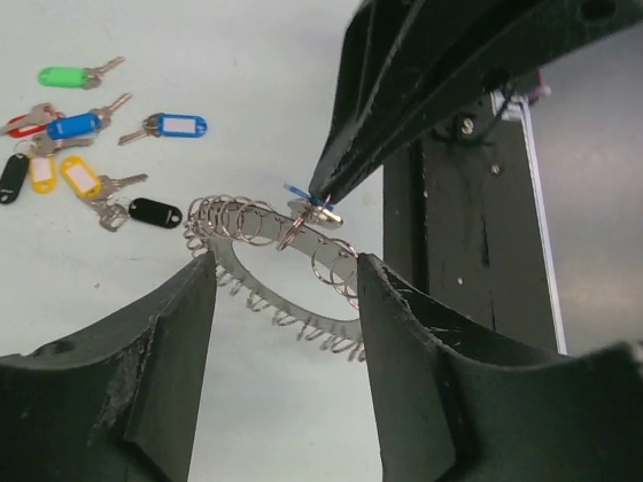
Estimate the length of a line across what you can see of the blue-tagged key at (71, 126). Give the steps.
True span ≈ 4.8 cm
Edge pixels: (48, 132), (100, 119)
Apparent span = √((100 − 48)² + (132 − 119)²) = 54 px
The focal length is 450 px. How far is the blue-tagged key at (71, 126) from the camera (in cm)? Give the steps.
Depth = focal length × true span ÷ apparent span = 450 × 4.8 ÷ 54 = 40.0 cm
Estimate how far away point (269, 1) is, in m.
0.525
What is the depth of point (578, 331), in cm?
40.9
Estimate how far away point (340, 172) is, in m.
0.173
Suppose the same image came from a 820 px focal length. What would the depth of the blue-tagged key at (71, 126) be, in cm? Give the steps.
Depth = focal length × true span ÷ apparent span = 820 × 4.8 ÷ 54 = 72.9 cm
